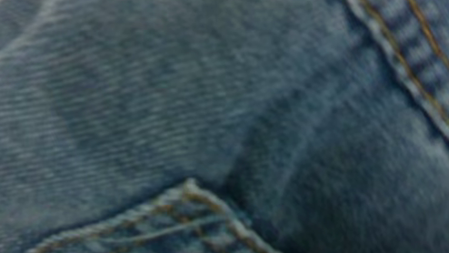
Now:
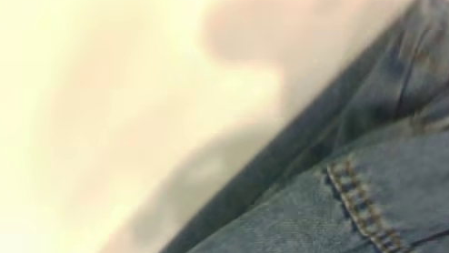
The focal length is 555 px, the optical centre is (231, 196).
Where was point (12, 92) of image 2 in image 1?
out of view
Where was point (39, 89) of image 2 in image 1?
out of view
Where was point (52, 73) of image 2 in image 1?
out of view
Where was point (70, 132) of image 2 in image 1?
out of view
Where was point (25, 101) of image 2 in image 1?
out of view
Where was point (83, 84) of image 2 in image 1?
out of view
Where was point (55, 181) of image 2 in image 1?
out of view
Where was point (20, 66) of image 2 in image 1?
out of view
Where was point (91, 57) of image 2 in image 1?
out of view
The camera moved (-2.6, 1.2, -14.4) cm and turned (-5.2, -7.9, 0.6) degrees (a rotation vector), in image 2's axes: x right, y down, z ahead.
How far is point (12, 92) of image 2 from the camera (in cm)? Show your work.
Match in image 1: out of view, so can't triangulate
Depth by eye ≈ 32.7 cm
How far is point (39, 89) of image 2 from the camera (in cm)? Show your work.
Match in image 1: out of view, so can't triangulate
Depth by eye ≈ 32.6 cm
